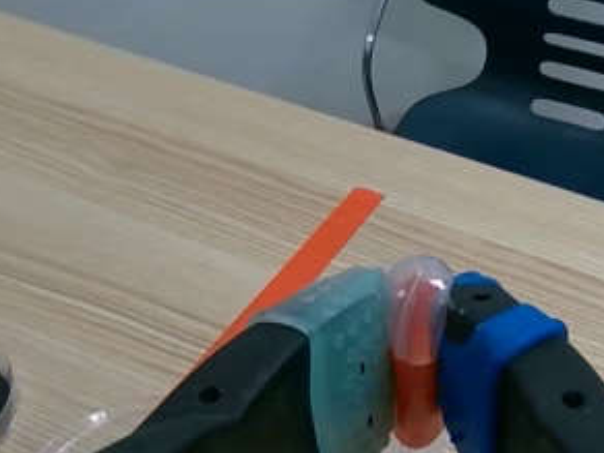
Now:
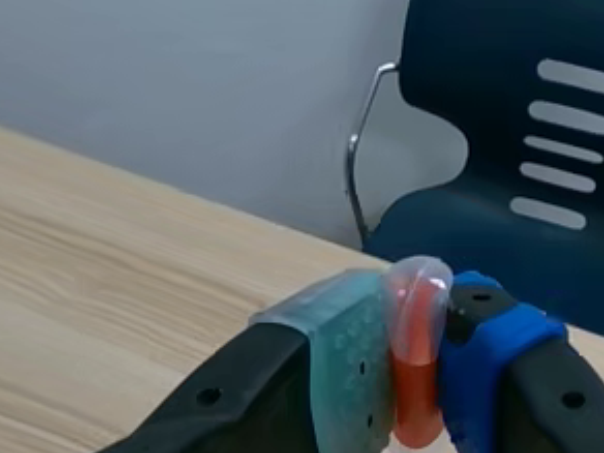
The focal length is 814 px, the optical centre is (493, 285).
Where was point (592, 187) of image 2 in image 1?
out of view
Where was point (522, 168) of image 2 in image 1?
[542, 67]
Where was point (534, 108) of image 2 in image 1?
[554, 3]
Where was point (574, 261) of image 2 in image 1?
[596, 161]
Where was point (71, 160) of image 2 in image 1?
[89, 47]
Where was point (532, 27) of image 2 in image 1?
out of view
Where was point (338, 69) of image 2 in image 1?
out of view
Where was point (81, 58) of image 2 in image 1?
out of view
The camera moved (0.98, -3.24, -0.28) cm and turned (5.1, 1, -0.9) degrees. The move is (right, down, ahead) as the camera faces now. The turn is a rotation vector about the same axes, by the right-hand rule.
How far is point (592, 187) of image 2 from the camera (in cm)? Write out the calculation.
Same point in image 1: out of view, so can't triangulate
Depth ≈ 108.8 cm
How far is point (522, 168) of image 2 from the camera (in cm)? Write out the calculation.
Same point in image 1: (542, 67)
Lens distortion: small
Without the rotation = (542, 67) rotated by (-5.1, -1, 0.9) degrees = (530, 144)
Shift in y = 144 - 168 = -24 px
Pixels from centre = 144 - 285 = -141 px
Depth = (focal length × move down - pixels from centre × move ahead) / shift = (814 × (-3.24) - (-141) × (-0.28)) / (-24) = (-2637.36 - 39.48) / (-24) = -2676.84 / (-24) = 111.5 cm
